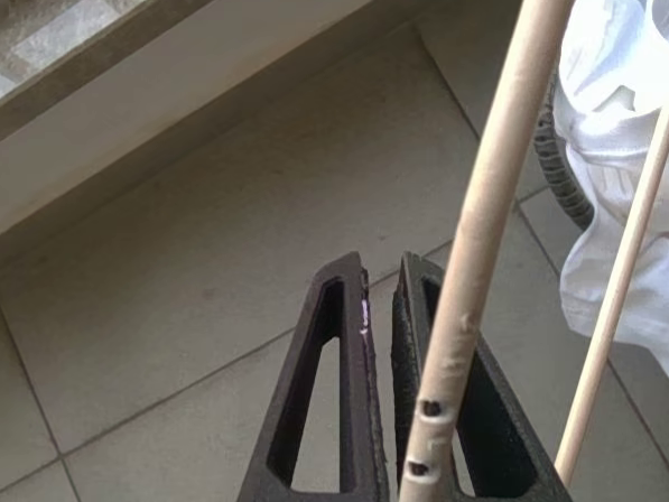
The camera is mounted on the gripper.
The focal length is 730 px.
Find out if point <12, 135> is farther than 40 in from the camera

no

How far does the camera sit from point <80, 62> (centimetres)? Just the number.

63.1

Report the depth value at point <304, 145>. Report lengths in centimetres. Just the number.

85.1

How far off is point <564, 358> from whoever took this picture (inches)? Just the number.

30.0

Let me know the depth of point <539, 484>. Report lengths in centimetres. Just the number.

7.8

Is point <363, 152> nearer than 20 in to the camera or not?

no

